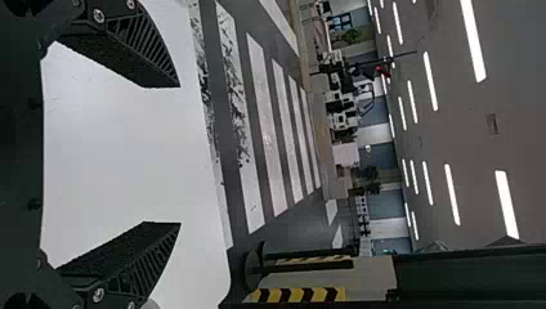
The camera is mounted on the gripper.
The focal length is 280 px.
The camera sees the spot at (497, 65) at a depth of 316 cm.
A straight line from the spot at (191, 63) to the spot at (68, 175) would be 42 cm long.
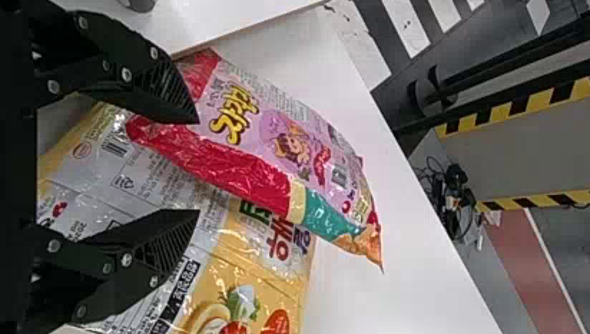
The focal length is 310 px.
The camera sees the spot at (481, 179) at a depth of 208 cm.
A straight line from the spot at (516, 156) to the spot at (477, 264) would be 74 cm long.
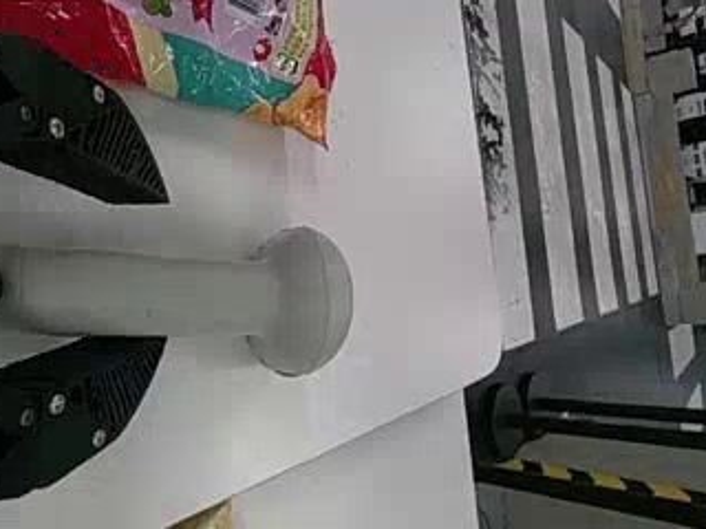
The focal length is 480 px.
The camera sees the spot at (482, 159) at a depth of 233 cm.
A straight line from the spot at (603, 190) to the spot at (457, 402) would be 414 cm long.
